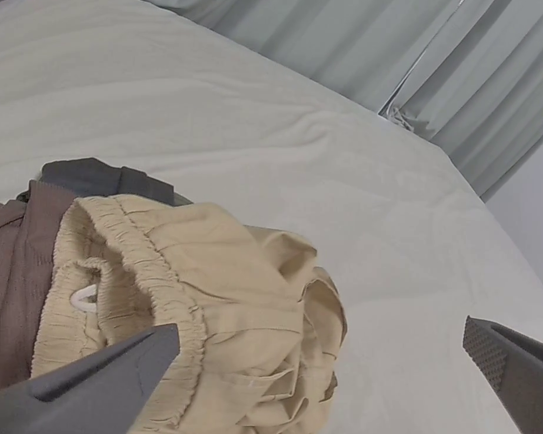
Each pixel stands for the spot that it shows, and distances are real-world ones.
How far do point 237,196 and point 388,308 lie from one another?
293 millimetres

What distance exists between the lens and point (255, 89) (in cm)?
77.2

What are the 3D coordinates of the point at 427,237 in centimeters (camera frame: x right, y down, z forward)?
(38.1, 5.9, 69.1)

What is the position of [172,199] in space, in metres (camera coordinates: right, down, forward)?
(-0.114, -0.019, 0.347)

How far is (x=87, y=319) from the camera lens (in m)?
0.189

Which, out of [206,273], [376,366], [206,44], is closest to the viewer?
[206,273]

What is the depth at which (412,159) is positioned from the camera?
1.090 m

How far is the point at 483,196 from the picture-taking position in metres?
1.997

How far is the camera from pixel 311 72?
1.165 metres

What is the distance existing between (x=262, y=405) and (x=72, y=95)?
1.556ft

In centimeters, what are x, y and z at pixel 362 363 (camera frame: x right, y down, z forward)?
(11.2, 19.2, 36.8)

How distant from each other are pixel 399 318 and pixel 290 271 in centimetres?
26.1

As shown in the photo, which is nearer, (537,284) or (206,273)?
(206,273)

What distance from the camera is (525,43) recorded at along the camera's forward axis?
3.588 ft

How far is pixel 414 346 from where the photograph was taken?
427 mm

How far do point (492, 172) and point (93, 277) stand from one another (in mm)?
2293

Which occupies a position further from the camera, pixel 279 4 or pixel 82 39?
pixel 279 4

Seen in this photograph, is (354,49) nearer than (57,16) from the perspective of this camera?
No

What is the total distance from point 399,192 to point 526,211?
1.769m

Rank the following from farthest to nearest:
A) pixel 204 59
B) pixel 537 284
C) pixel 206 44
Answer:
pixel 537 284, pixel 206 44, pixel 204 59

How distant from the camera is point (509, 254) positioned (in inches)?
37.99

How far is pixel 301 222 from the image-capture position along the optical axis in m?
0.495

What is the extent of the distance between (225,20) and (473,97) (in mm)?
1366
